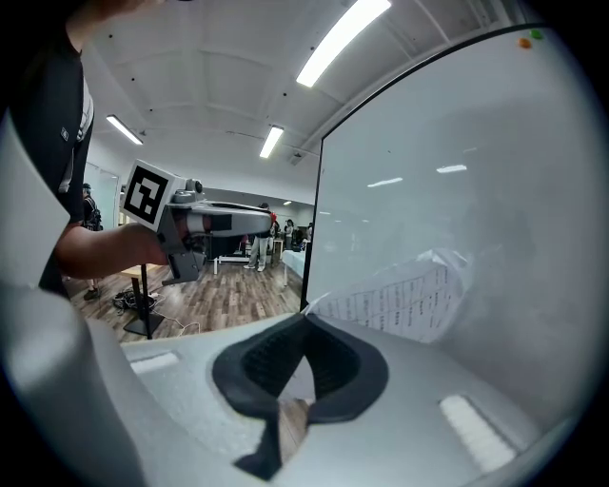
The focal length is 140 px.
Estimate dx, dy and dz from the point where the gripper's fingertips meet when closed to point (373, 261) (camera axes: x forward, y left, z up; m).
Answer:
(0.263, -0.195, 0.002)

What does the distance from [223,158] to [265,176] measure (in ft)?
4.538

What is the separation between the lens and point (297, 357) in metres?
0.087

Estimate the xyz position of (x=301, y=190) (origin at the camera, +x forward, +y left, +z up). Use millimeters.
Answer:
(4696, 125, 1756)

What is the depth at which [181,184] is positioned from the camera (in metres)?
0.157

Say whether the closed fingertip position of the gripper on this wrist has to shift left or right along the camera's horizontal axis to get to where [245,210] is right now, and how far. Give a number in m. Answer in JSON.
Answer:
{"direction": "left", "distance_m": 0.075}

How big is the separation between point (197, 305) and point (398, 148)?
8.509 ft

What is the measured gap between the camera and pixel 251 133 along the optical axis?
3.116m

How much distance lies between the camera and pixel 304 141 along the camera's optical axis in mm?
3378

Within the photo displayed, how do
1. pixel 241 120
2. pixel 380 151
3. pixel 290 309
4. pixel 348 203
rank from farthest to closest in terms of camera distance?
1. pixel 241 120
2. pixel 290 309
3. pixel 348 203
4. pixel 380 151

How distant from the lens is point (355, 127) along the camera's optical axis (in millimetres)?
445

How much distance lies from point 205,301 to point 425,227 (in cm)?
263.6

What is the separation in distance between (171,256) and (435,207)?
0.462m

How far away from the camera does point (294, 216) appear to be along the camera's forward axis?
5256 millimetres

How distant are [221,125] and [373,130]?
13.607 feet

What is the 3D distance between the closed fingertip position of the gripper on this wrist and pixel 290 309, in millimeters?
2226

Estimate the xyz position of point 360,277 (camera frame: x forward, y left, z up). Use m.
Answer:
(0.409, -0.166, -0.105)

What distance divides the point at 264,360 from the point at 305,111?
11.814 ft

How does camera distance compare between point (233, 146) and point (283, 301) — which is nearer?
point (283, 301)

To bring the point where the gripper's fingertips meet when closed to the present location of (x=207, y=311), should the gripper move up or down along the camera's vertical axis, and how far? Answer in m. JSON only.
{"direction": "down", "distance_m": 0.912}

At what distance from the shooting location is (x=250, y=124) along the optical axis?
275.8 cm

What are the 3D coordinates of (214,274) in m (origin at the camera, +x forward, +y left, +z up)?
(3.022, 2.127, -0.754)

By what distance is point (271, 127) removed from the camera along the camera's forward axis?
78.92 inches

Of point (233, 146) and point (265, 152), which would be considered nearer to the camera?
point (265, 152)

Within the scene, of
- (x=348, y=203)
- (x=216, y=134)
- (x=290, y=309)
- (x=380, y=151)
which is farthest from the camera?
(x=216, y=134)

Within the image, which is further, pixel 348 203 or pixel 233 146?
pixel 233 146

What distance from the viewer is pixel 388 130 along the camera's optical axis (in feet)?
1.035
